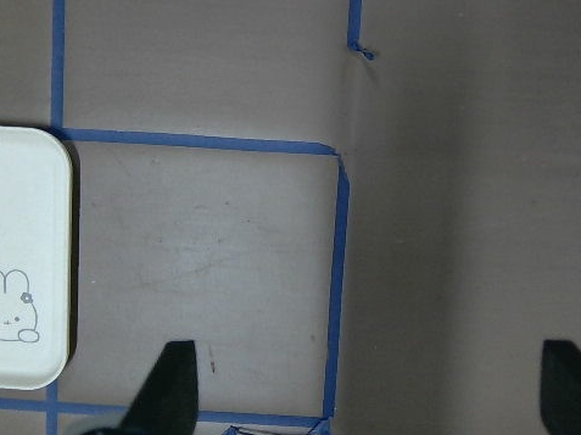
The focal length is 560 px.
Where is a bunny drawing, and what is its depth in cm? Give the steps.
Location: (6, 317)
Edge pixels: (4, 340), (7, 273)
Span in the image = √((7 − 4)² + (340 − 273)²) = 67 px
Real span ≈ 5.9 cm
Distance from the camera = focal length × real span ÷ span in the image = 560 × 5.9 ÷ 67 = 49.3 cm
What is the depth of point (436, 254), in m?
0.481
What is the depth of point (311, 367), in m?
0.490
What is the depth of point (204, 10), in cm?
46.1
